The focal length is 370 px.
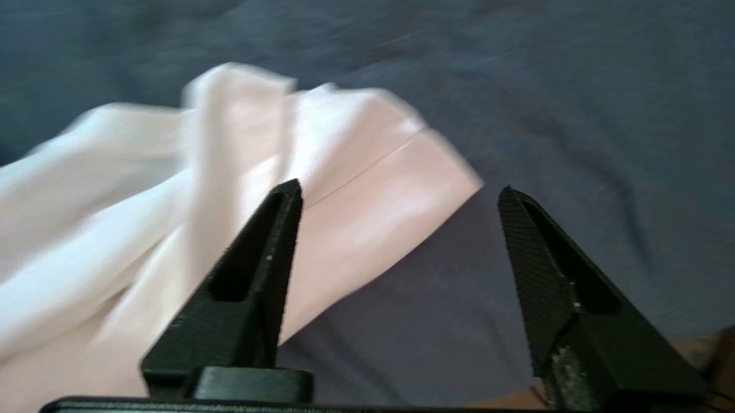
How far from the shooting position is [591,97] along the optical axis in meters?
0.232

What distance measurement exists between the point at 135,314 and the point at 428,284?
0.559 ft

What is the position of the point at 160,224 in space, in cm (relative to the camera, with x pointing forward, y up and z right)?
(18.9, -0.9, -10.8)

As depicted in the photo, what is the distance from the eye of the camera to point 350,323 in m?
0.249

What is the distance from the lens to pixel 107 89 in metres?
0.235

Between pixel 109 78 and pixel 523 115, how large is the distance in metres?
0.268

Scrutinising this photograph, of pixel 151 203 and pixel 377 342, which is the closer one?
pixel 151 203

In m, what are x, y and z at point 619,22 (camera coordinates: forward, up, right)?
(0.230, 0.119, 0.160)

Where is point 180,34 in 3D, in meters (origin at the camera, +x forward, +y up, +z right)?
(0.233, 0.111, -0.121)

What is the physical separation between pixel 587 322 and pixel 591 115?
0.676 ft

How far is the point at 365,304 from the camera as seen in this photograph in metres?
0.246

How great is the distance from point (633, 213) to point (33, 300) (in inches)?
13.82

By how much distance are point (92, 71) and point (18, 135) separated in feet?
0.211

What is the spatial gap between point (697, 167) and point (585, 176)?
77 millimetres

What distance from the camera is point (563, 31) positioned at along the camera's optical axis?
0.738 feet

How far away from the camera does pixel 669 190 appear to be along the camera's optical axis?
0.239 m

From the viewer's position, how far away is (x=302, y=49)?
232mm

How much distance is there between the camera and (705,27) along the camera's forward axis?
0.226 metres

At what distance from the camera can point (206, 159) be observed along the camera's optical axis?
0.186 m

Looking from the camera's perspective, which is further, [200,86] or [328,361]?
[328,361]
